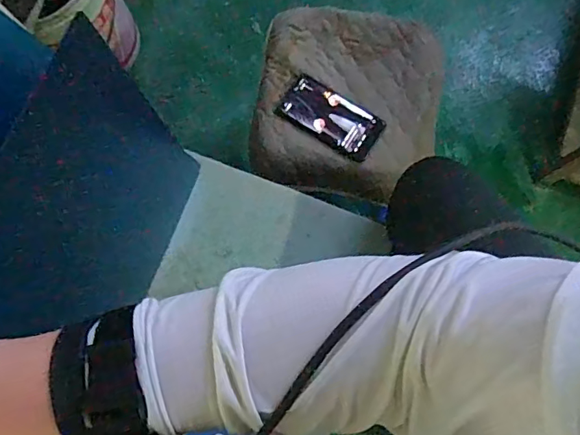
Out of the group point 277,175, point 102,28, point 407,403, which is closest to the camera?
point 407,403

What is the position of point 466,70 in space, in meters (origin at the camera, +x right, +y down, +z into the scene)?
(0.498, -0.415, 1.363)

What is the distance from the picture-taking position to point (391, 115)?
31.63 inches

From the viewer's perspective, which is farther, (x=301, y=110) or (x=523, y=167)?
(x=523, y=167)

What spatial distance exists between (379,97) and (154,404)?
677 millimetres

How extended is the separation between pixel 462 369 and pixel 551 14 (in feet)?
4.808

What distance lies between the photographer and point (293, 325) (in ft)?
0.785

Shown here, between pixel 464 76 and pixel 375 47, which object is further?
pixel 464 76

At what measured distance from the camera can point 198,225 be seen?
718mm

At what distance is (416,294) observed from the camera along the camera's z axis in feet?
0.753

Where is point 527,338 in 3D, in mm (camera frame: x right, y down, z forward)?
(91, 46, 187)

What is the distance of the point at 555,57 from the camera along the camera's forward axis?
131.4 centimetres

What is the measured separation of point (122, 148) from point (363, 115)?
37.2cm

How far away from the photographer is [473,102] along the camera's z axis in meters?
1.377

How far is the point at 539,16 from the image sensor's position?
1.369 metres

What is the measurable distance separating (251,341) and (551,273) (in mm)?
135

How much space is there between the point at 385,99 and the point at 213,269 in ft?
1.283

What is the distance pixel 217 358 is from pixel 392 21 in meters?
0.761

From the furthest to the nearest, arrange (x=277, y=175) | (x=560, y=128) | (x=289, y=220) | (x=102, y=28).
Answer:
(x=560, y=128)
(x=102, y=28)
(x=277, y=175)
(x=289, y=220)

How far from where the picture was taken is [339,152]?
785mm

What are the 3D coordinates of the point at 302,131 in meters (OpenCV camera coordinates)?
(0.019, -0.138, 0.793)

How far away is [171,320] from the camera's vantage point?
0.831 ft

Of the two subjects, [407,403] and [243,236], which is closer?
[407,403]
